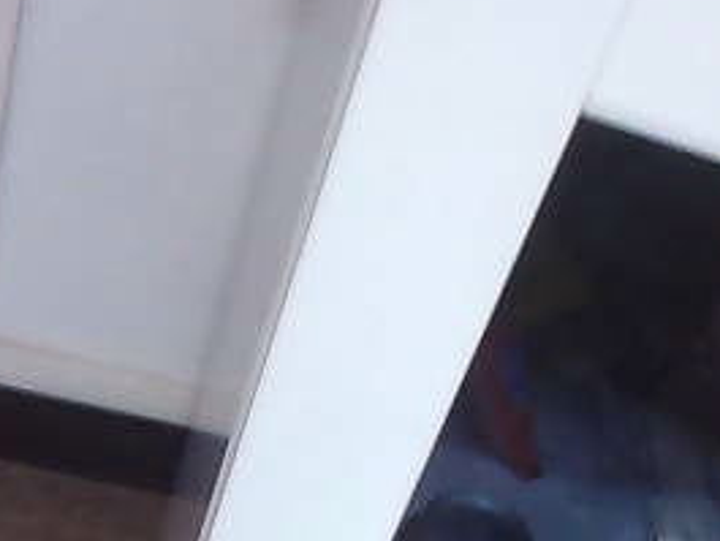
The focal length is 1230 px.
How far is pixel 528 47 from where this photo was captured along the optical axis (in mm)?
383

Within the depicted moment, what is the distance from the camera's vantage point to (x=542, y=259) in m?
0.428

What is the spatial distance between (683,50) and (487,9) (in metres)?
0.061

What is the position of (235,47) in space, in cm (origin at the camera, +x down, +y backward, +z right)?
(-19.2, -112.5, -10.7)

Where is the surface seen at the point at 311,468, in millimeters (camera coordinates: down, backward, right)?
(77, -478, -19)

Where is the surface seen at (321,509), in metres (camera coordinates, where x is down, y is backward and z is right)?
(0.096, -0.490, -0.016)

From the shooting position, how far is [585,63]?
38.5 cm

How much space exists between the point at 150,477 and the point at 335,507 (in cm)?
93.4

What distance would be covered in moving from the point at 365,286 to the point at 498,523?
0.171 m

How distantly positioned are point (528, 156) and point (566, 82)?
2.7cm

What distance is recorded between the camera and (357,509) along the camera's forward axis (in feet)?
1.604

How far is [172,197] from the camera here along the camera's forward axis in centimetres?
120.7

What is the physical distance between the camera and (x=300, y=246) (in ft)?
1.397

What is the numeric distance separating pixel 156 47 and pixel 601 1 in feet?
2.645

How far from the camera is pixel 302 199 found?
1.402 feet

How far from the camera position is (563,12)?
1.237ft

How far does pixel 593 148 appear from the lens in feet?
1.321
